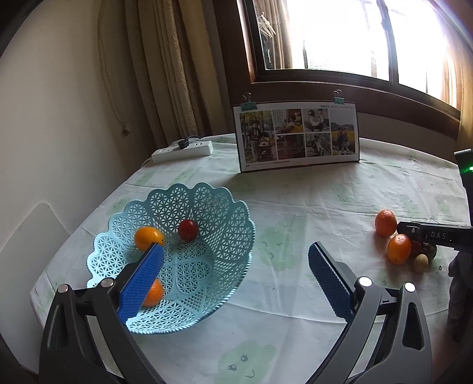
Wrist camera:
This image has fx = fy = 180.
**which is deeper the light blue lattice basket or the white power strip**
white power strip

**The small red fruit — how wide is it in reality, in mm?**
30

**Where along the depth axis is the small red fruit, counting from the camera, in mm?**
241

